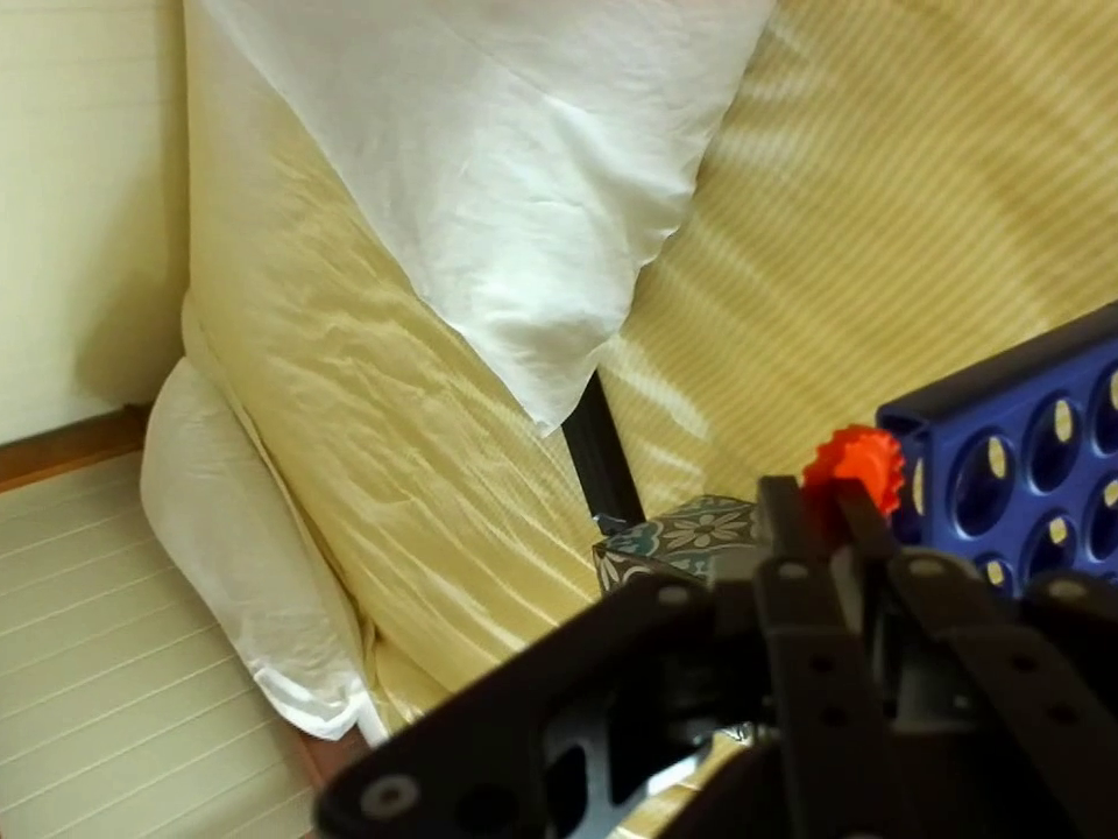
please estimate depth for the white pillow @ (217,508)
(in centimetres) 140.9 cm
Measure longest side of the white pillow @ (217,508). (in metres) 0.639 m
